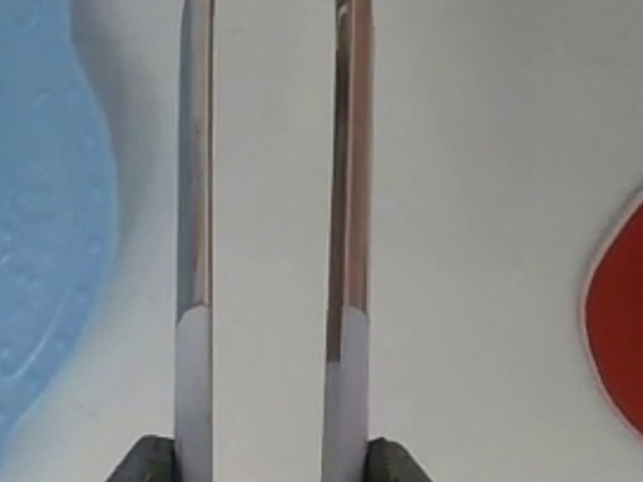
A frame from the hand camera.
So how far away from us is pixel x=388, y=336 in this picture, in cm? That's 25.3 centimetres.
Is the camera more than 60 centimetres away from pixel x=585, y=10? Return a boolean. False
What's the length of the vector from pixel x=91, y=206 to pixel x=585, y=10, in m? I'd say 0.128 metres.
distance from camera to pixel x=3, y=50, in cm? Maybe 25.7 centimetres.
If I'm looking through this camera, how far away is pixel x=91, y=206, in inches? Estimated at 9.6 inches.
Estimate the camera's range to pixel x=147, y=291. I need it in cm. About 25.9 centimetres.
